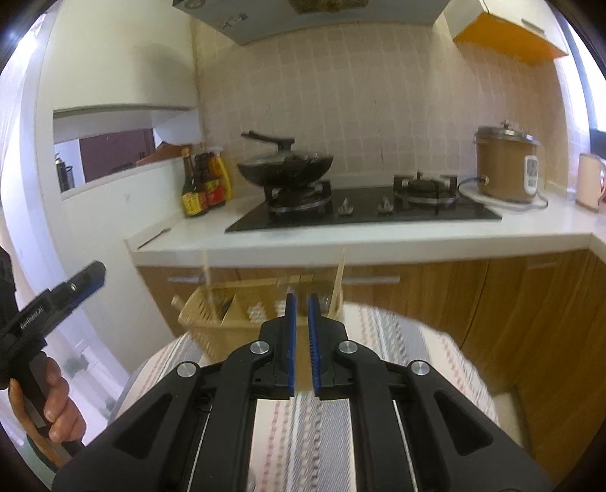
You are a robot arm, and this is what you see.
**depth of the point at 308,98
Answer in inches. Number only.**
33.1

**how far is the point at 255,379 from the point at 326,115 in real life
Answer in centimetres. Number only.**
99.2

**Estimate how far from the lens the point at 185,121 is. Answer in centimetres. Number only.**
94.0

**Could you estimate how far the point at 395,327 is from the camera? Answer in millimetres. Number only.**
343

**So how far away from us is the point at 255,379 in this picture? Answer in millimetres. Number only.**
67

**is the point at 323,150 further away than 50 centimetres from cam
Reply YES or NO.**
YES

